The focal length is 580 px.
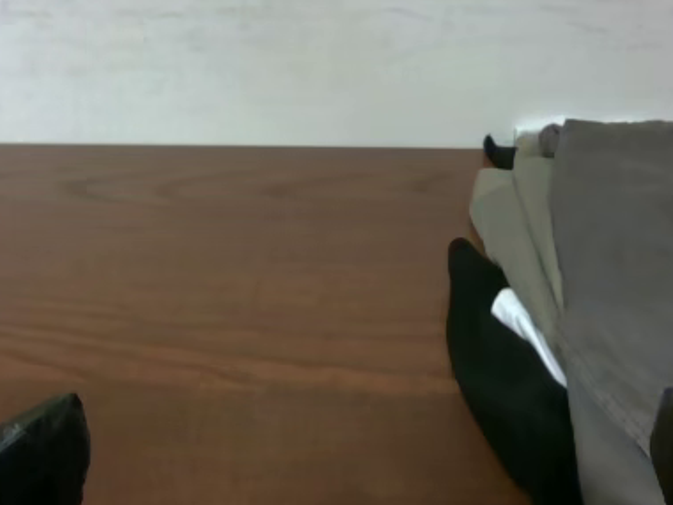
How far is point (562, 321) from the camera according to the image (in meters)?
0.301

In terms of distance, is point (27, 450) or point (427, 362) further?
point (427, 362)

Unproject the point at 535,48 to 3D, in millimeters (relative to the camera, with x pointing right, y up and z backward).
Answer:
(193, 197, -536)

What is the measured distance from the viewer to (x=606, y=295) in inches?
12.18

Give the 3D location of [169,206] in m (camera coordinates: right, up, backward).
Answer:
(-0.150, 0.042, -0.523)

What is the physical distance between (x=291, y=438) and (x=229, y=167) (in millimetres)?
348

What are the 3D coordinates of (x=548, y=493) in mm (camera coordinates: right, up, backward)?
(95, -108, -256)

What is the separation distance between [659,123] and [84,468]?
1.812 feet

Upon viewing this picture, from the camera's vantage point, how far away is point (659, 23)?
51.0cm

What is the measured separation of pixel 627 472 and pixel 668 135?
1.047 feet

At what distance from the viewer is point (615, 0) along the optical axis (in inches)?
19.84

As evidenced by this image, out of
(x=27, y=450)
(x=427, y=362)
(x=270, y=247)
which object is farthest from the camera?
(x=270, y=247)

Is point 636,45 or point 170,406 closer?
point 170,406

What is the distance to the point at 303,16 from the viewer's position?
0.549 meters

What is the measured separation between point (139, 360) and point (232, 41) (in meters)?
0.350

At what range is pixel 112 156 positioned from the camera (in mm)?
621

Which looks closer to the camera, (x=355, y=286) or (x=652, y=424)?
(x=652, y=424)

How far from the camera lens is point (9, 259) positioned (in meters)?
0.460

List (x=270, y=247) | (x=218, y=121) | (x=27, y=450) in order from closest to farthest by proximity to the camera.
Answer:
(x=27, y=450), (x=270, y=247), (x=218, y=121)

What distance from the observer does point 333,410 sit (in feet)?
1.043

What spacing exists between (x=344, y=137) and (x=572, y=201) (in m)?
0.286

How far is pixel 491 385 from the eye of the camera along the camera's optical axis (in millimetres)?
310

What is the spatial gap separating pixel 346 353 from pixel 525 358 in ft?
0.347
